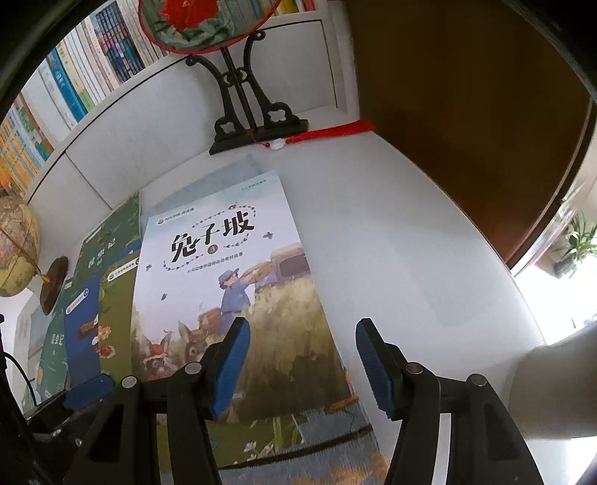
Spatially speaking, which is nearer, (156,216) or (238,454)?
(238,454)

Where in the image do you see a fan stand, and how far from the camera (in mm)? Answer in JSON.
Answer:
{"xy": [247, 112], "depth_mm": 275}

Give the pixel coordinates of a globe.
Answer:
(17, 250)

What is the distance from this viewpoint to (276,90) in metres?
0.303

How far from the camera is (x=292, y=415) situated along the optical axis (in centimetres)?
12.1

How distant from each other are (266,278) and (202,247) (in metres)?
0.074

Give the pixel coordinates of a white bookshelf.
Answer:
[112, 124]

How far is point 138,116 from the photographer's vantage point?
9.66 inches

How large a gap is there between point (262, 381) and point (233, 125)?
34.3 centimetres

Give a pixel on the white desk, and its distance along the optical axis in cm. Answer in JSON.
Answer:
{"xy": [410, 242], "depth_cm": 17.5}

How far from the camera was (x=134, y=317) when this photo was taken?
0.167 m

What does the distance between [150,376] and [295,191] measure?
0.221m

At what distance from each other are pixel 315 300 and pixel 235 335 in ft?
0.244

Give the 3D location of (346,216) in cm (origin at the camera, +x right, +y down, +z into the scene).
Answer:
(4.1, -4.1, 20.1)

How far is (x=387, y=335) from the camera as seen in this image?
0.142 m

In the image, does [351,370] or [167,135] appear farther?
[167,135]

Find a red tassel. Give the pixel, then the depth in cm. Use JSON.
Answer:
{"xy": [335, 130], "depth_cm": 27.9}

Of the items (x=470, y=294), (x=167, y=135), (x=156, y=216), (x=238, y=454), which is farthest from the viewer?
(x=167, y=135)

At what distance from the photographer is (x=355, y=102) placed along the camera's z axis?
35.0cm

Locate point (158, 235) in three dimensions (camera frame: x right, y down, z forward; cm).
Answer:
(-15.9, -2.9, 22.1)

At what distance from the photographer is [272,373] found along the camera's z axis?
0.453 feet

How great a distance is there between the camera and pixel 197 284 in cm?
18.0
